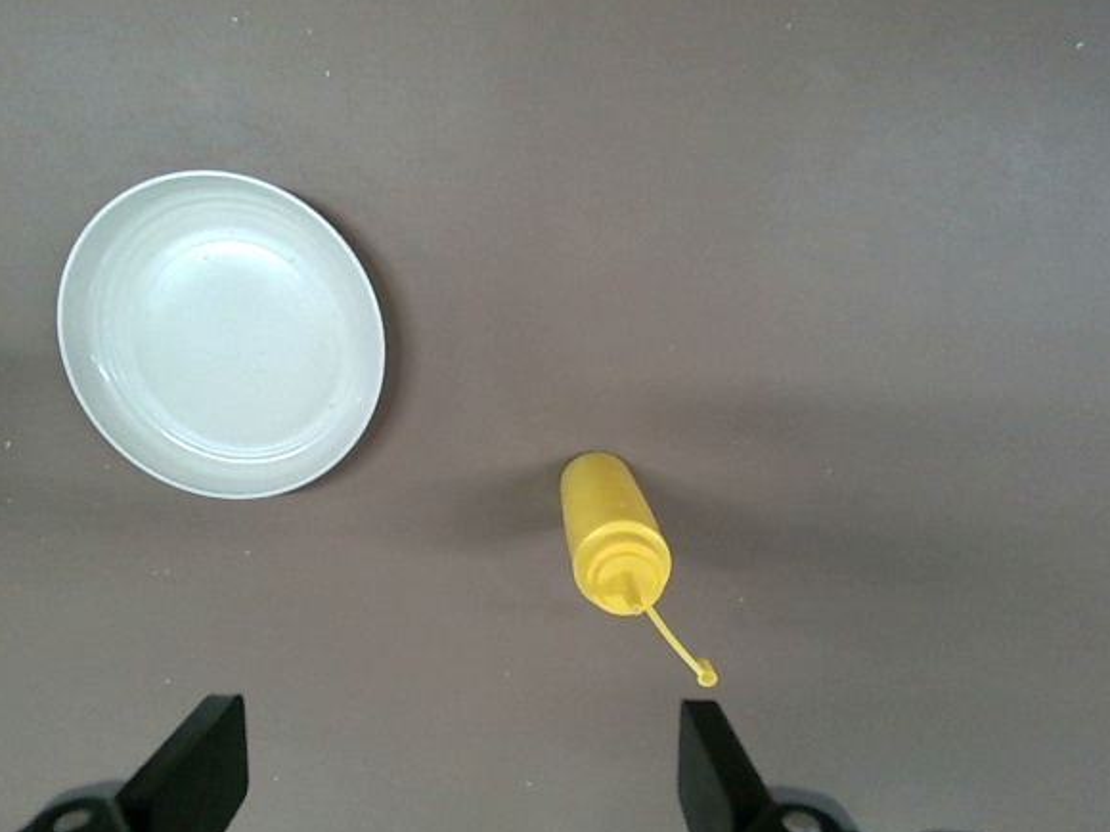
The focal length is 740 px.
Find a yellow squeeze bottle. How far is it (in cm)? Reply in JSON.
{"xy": [621, 553], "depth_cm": 34.8}
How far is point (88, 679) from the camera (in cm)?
53.9
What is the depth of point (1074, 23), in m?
0.417
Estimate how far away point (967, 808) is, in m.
0.559
